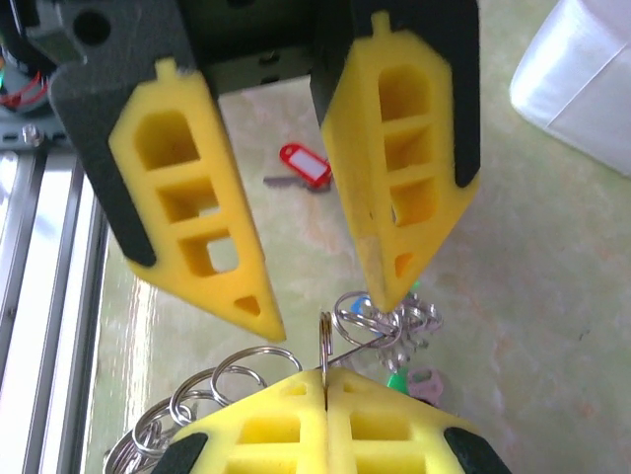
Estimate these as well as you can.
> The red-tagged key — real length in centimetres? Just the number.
4.8
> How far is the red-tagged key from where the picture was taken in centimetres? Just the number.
30.2
